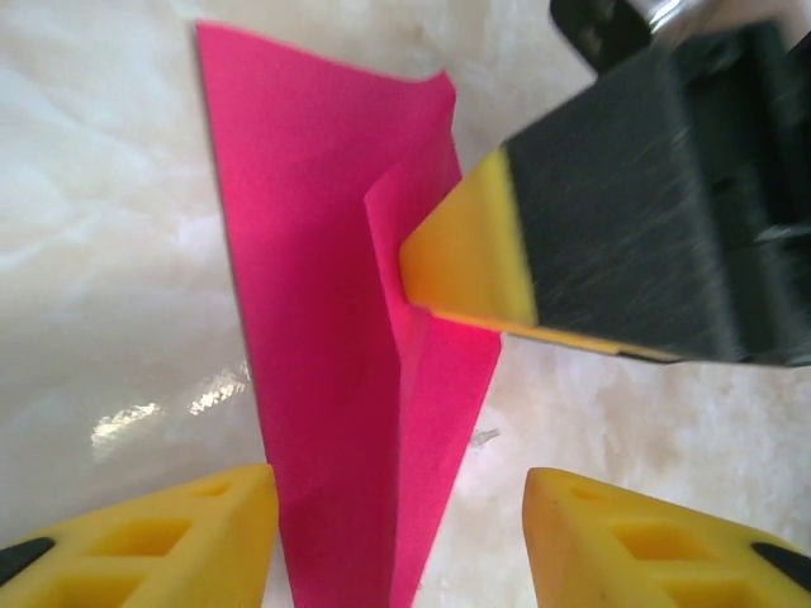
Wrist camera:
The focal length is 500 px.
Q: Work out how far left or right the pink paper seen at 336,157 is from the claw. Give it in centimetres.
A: It comes to 2.0 cm to the left.
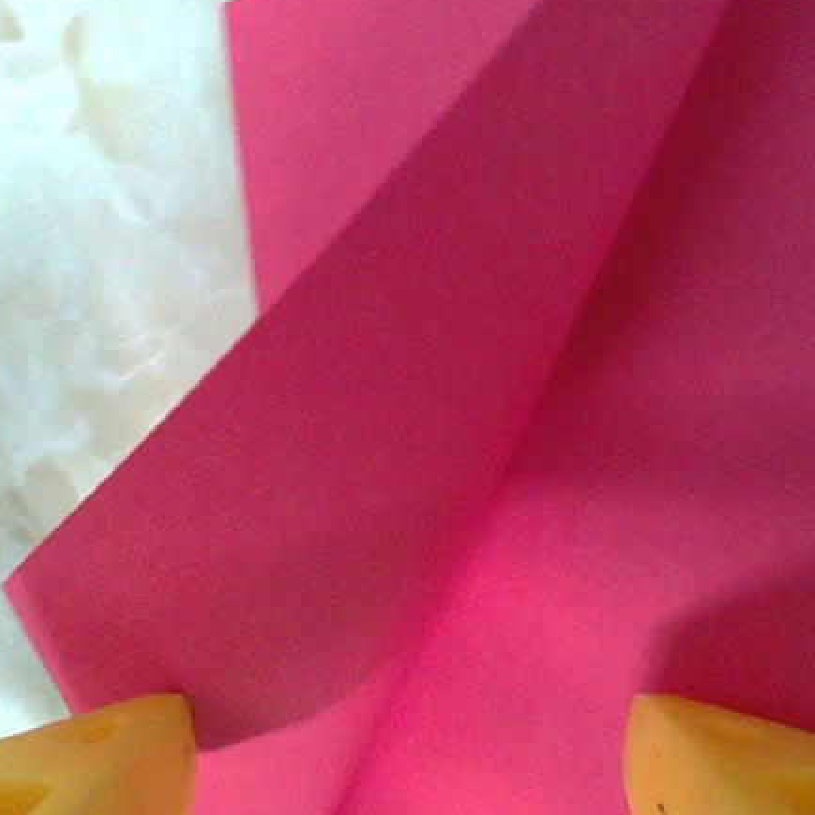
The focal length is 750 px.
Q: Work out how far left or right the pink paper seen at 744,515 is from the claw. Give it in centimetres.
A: It comes to 3.5 cm to the right.
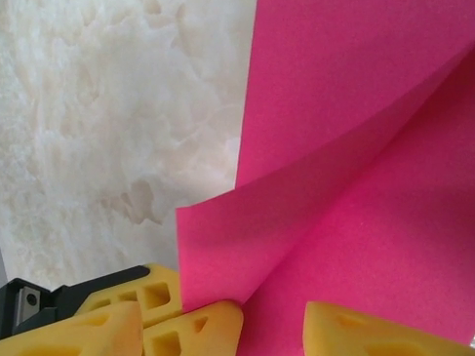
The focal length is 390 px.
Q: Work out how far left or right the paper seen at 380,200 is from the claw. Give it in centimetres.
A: It comes to 4.7 cm to the right.
